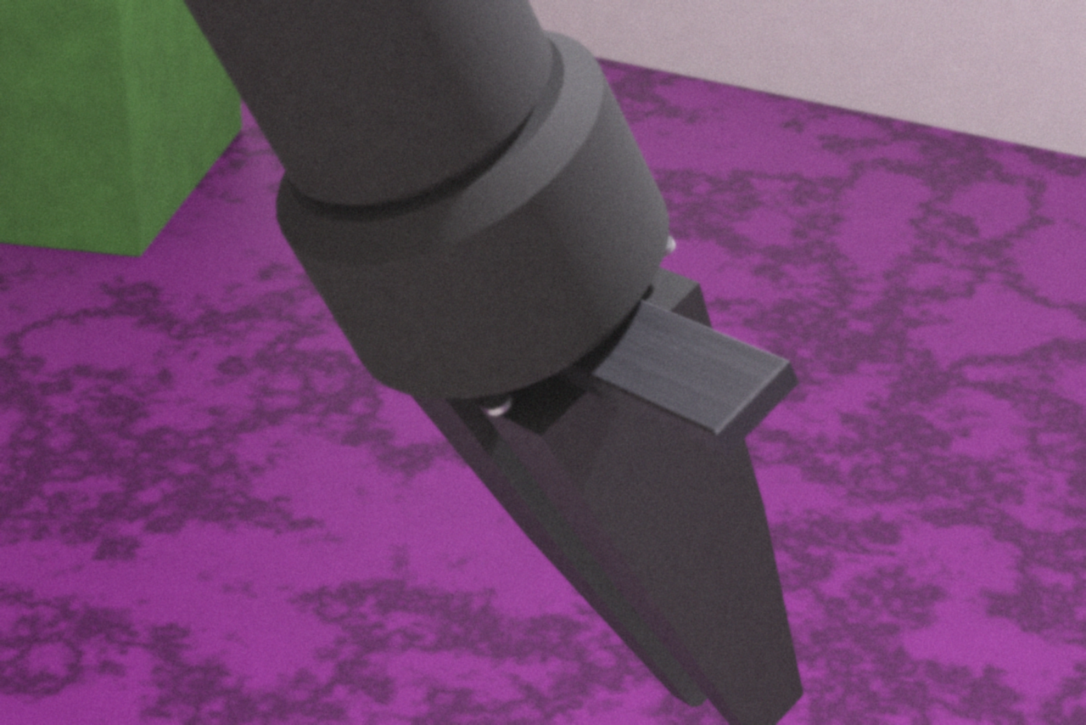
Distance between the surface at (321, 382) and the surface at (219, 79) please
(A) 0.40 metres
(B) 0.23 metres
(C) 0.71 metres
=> (C)
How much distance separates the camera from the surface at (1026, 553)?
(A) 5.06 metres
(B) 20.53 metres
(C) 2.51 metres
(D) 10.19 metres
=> (C)
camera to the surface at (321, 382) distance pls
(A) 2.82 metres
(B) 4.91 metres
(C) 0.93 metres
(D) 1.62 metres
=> (A)
